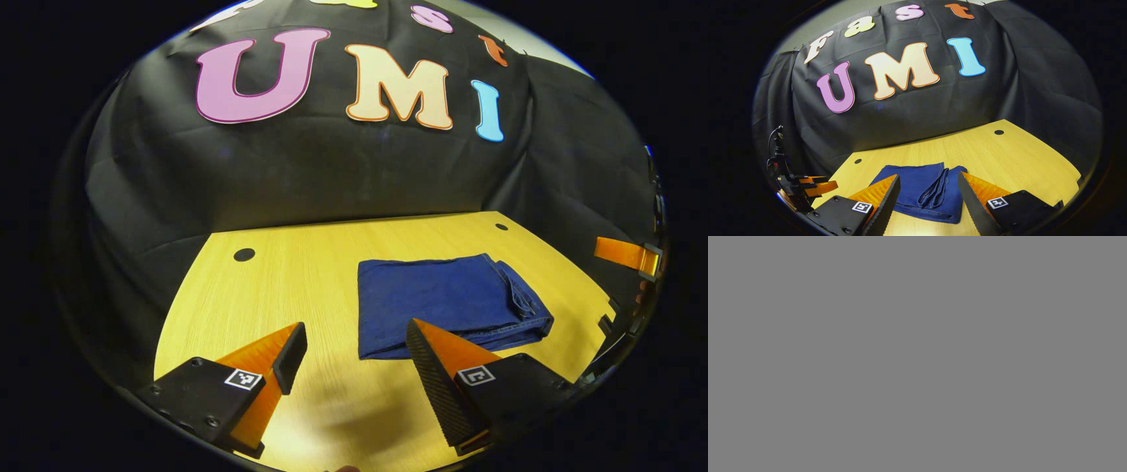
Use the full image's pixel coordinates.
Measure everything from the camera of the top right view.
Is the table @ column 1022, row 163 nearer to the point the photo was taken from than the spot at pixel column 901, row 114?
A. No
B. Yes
B
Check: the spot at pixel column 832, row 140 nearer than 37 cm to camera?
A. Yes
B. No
B
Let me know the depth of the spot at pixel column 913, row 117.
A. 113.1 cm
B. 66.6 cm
B
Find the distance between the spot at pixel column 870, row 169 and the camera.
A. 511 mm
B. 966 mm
A
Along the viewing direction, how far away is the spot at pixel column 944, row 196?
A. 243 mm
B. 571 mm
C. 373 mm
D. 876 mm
A
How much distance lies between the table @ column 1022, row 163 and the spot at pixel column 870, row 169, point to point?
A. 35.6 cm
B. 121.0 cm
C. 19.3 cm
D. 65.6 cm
D
